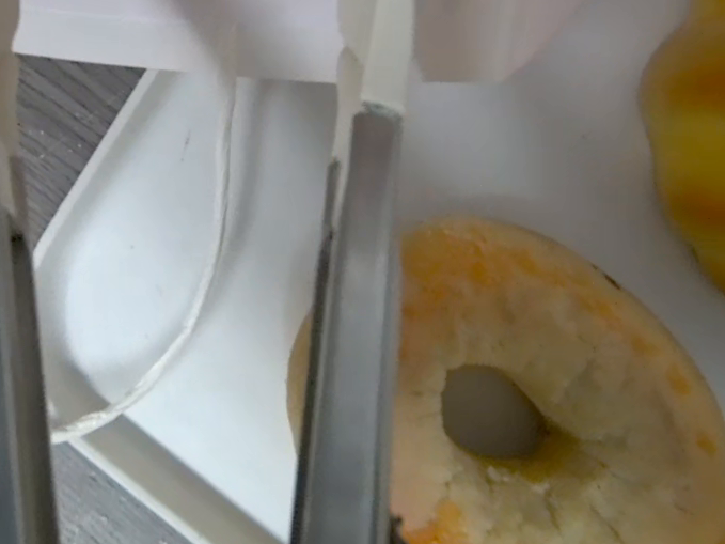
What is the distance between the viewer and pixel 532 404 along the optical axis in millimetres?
198

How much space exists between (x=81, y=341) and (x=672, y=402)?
136 millimetres

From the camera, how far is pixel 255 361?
0.636 feet

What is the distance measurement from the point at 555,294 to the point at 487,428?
41 mm

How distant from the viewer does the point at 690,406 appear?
0.180 m

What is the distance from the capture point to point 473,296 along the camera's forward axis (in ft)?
0.556

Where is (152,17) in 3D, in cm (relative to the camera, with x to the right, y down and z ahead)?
(-5.5, -6.2, 17.5)

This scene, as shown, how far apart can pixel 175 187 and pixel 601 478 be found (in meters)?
0.114

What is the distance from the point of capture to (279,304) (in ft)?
0.635

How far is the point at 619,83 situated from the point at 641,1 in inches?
0.82

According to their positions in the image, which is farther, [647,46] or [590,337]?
[647,46]

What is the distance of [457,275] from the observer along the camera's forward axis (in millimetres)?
170

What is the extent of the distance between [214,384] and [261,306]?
0.075 ft

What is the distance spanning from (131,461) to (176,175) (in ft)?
0.227

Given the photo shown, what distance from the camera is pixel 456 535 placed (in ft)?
0.554

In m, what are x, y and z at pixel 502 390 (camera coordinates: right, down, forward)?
(0.031, 0.026, 0.197)

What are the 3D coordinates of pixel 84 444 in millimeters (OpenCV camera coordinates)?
(-70, 41, 178)

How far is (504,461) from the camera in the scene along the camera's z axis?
0.628 feet

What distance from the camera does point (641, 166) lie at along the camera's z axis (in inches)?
8.17
